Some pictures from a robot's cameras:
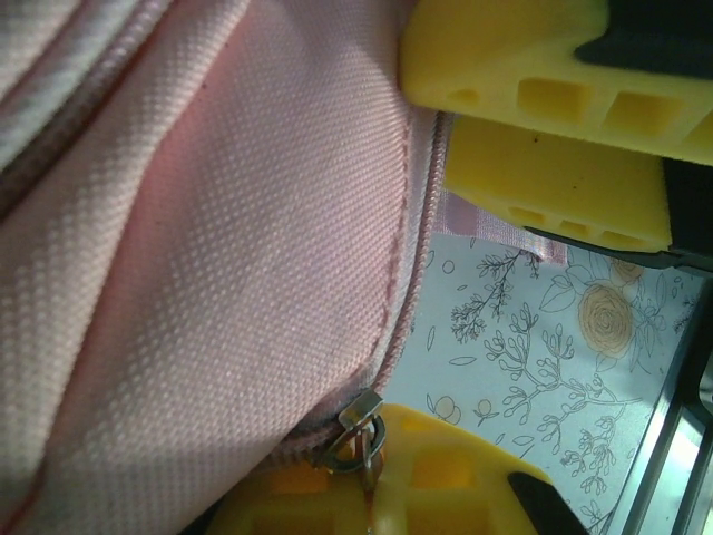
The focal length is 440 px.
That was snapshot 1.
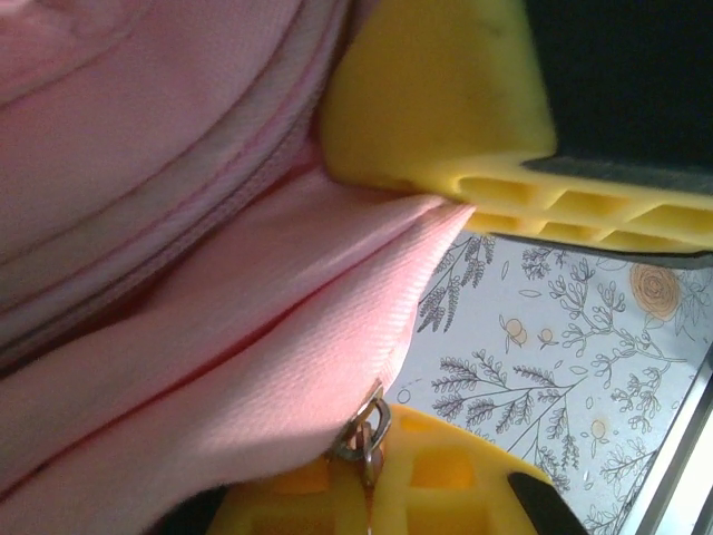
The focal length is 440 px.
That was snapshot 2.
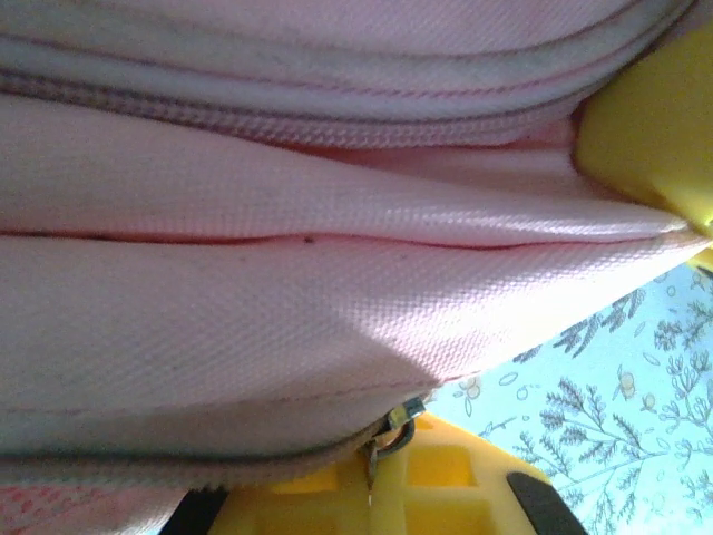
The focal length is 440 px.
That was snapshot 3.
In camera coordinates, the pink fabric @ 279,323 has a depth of 2.2in.
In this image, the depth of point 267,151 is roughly 2.4in.
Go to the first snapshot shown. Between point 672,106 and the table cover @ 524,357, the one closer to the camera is point 672,106.
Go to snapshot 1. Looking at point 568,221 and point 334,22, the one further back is point 568,221.
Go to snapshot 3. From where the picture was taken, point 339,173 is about 2.4in away.
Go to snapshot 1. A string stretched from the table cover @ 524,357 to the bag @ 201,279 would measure 7.2in.
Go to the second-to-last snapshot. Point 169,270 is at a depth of 2.6in.
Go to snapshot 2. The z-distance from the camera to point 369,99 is 2.4in.
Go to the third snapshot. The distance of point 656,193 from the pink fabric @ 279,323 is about 2.2in.
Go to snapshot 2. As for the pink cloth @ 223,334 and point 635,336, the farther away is point 635,336.
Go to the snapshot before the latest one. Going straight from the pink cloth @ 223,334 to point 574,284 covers 9.0in.
